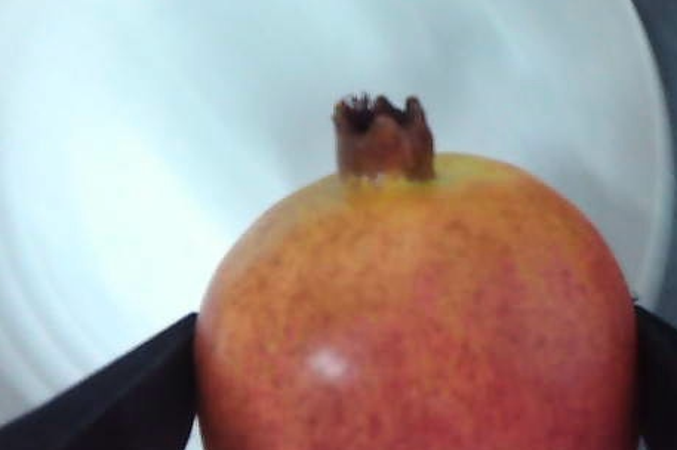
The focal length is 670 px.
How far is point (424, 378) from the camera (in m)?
0.086
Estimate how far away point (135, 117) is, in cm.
18.5
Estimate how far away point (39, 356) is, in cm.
18.9
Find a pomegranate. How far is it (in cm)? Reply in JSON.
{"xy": [417, 344], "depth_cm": 8.7}
